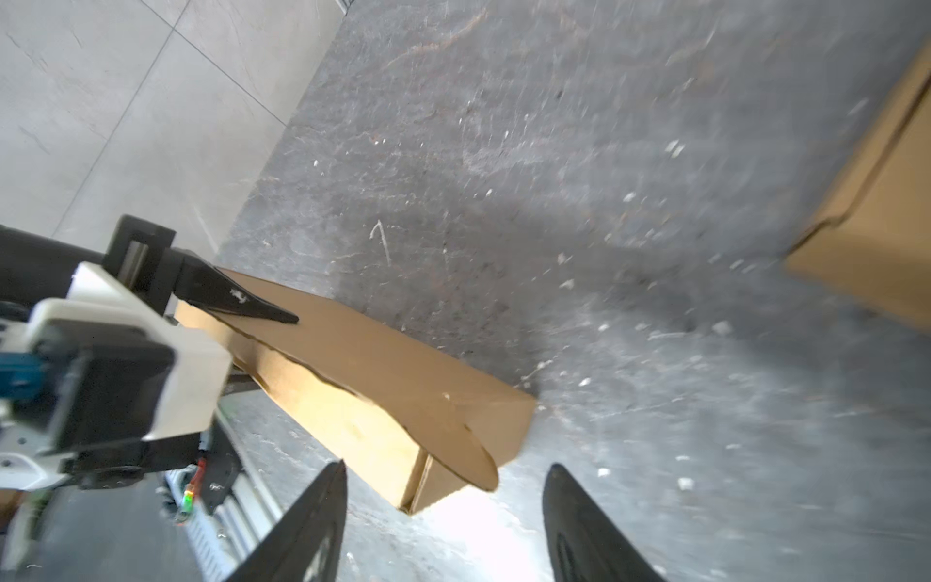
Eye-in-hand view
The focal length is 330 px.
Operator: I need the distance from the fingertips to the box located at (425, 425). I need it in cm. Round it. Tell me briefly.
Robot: Looks like 3 cm.
